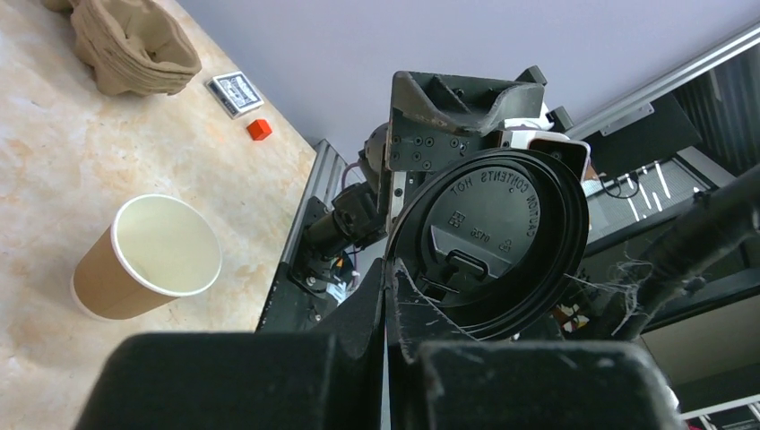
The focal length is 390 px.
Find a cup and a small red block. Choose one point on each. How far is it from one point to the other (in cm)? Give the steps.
Cup: at (151, 263), depth ≈ 36.8 cm
Small red block: at (260, 130), depth ≈ 62.7 cm
Offset across the image ≈ 18.5 cm
Depth offset = 62.7 − 36.8 = 25.9 cm
Total distance = √(offset across the image² + depth offset²) = √(18.5² + 25.9²) = 31.8 cm
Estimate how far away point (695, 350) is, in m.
3.040
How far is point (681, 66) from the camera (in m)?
0.736
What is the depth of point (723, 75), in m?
2.628
